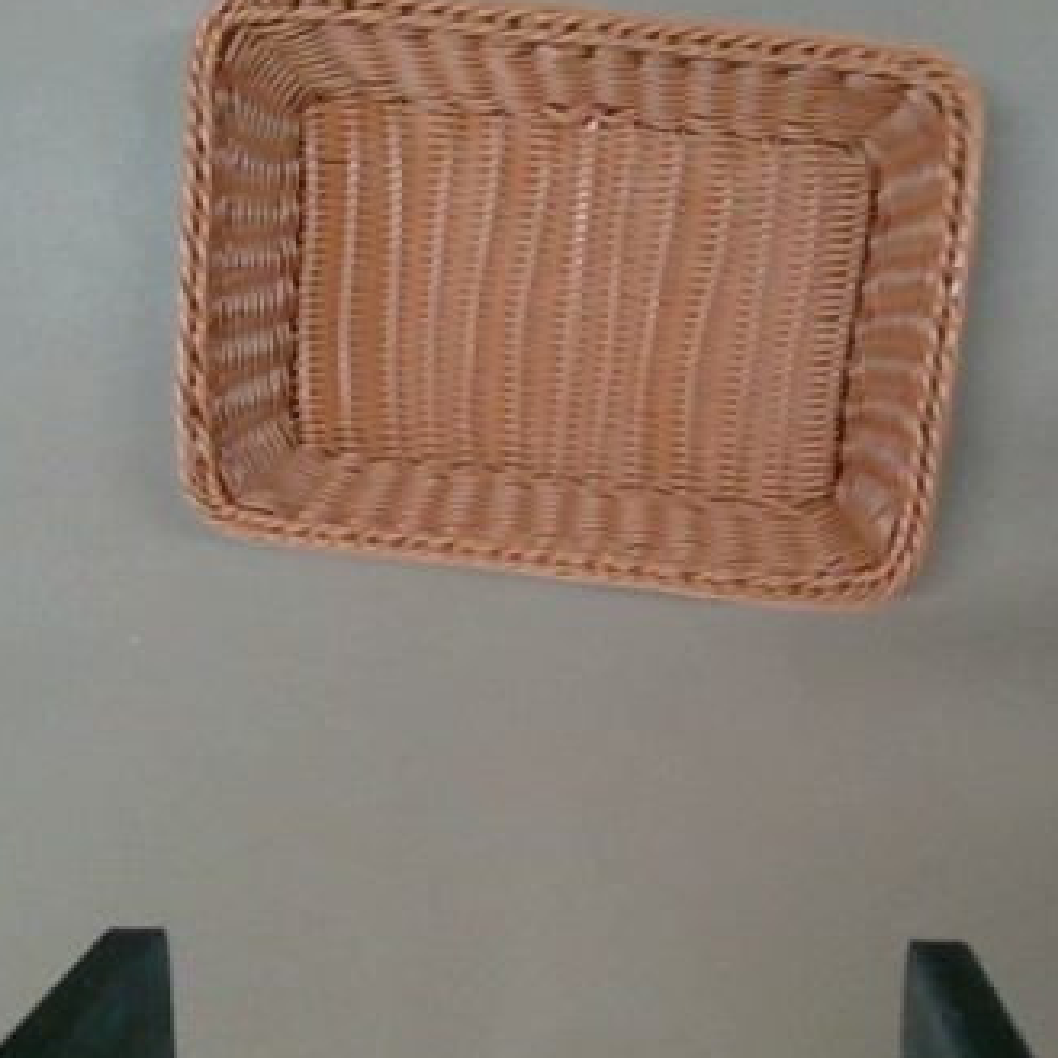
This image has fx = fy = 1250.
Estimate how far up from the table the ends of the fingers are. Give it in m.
The tips are 0.467 m up.

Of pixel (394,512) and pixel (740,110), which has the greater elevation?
Pixel (394,512) is higher.

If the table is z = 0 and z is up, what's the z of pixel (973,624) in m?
Its height is 0.000 m.

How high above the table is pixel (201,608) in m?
Its height is 0.000 m.

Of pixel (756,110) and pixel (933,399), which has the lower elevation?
It's pixel (756,110).

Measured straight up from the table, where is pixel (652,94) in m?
Its height is 0.025 m.

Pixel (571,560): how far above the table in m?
Its height is 0.056 m.

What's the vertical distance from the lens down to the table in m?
The camera is at 0.616 m.

